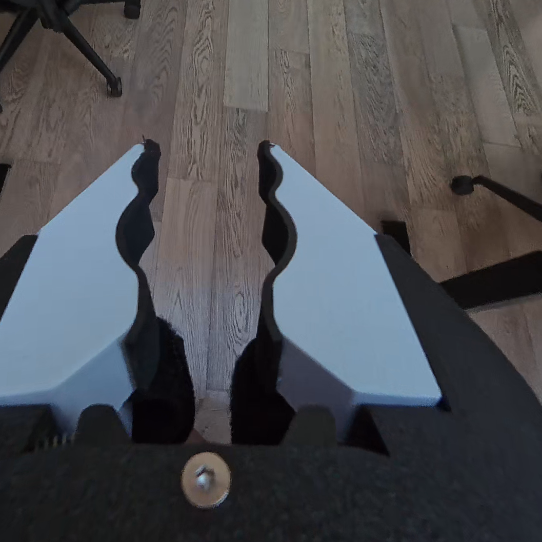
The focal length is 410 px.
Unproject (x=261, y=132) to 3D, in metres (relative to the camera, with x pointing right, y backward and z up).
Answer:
(-0.036, -1.387, 0.487)

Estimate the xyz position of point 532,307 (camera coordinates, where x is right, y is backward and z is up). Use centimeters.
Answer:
(81.3, -149.1, -9.3)

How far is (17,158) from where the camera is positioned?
113.0 cm

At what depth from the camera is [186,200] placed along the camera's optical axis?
4.112 feet

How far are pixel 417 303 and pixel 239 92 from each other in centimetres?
147.9

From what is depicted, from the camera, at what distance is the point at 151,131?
4.183 feet

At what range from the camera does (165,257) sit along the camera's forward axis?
1.20 meters

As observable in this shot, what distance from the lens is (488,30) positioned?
1.83 meters

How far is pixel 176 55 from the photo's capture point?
53.97 inches

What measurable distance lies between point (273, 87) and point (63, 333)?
153.9cm

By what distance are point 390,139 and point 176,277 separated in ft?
3.06

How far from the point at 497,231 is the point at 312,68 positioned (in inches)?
34.36

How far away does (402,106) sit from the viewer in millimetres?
1582

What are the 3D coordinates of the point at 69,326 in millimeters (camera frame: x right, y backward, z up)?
(-36, -72, -10)

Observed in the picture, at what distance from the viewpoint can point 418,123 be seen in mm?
1578

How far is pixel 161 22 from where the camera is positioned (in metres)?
1.39
